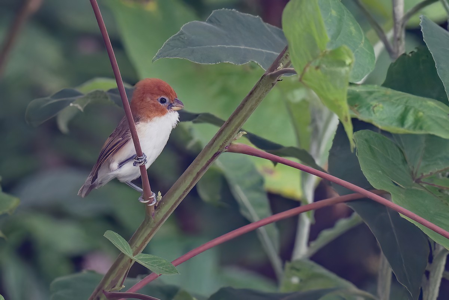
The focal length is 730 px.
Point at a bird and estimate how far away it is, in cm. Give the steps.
Position in the image: (150, 134)
Endpoints: (83, 197), (170, 86)
Size in the image = √((170 - 83)² + (197 - 86)²) = 141 px
Physical size ≈ 11.6 cm
Distance from the camera = focal length × physical size / size in the image = 730 × 11.6 / 141 = 60.1 cm
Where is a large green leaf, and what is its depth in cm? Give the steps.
Position in the image: (226, 40)
Endpoints: (164, 44), (284, 38)
Size in the image = √((284 - 164)² + (44 - 38)²) = 120 px
Physical size ≈ 7.6 cm
Distance from the camera = focal length × physical size / size in the image = 730 × 7.6 / 120 = 46.2 cm
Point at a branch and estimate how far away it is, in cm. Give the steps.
Position in the image: (253, 228)
Endpoints: (126, 291), (384, 192)
Size in the image = √((384 - 126)² + (291 - 192)²) = 276 px
Physical size ≈ 17.0 cm
Distance from the camera = focal length × physical size / size in the image = 730 × 17.0 / 276 = 45.0 cm
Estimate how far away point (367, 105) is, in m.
0.424
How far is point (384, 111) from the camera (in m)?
0.423
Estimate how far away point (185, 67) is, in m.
0.828
